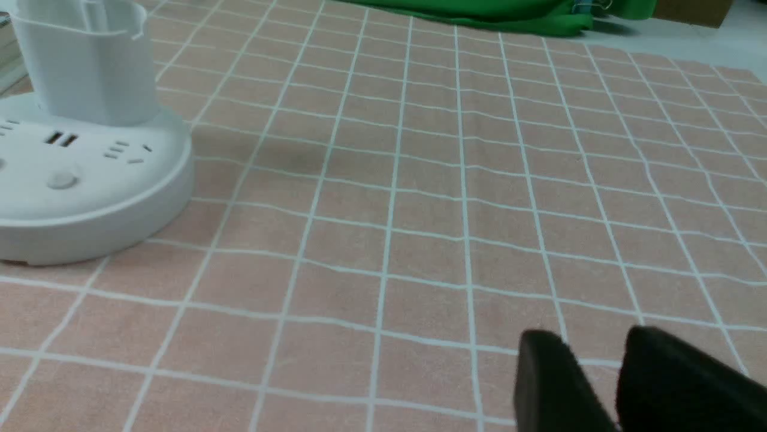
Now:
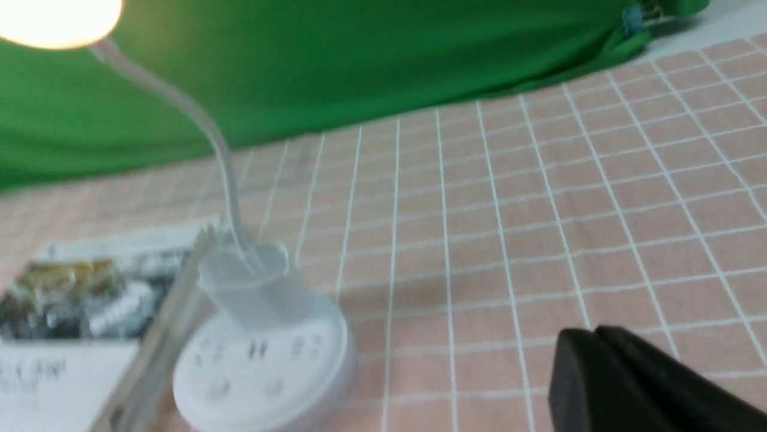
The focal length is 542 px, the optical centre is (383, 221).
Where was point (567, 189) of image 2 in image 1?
[476, 112]
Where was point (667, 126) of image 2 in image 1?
[585, 95]
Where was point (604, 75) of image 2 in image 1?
[540, 39]
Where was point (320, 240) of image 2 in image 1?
[190, 74]
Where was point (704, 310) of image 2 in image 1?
[582, 248]
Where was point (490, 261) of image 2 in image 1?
[380, 149]
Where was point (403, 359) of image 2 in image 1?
[250, 208]
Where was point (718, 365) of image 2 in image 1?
[584, 298]
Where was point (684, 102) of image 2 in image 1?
[605, 84]
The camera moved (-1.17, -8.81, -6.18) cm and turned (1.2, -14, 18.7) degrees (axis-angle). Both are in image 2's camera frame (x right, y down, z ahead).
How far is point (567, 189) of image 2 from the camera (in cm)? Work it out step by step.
Match in image 1: (476, 112)
Lens distortion: small
With the camera's turn undone = (476, 112) rotated by (-1.2, 14, -18.7) degrees = (576, 69)
Shift in y = 69 - 189 = -120 px
Pixels from centre = 69 - 221 = -152 px
Depth = (focal length · move down - pixels from centre · move ahead) / shift = (542 · (-8.81) - (-152) · (-6.18)) / (-120) = (-4775.02 - 939.36) / (-120) = -5714.38 / (-120) = 47.6 cm
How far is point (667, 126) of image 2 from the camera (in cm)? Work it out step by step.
Match in image 1: (585, 95)
Lens distortion: small
With the camera's turn undone = (585, 95) rotated by (-1.2, 14, -18.7) degrees = (691, 4)
Shift in y = 4 - 126 = -122 px
Pixels from centre = 4 - 221 = -217 px
Depth = (focal length · move down - pixels from centre · move ahead) / shift = (542 · (-8.81) - (-217) · (-6.18)) / (-122) = (-4775.02 - 1341.06) / (-122) = -6116.08 / (-122) = 50.1 cm
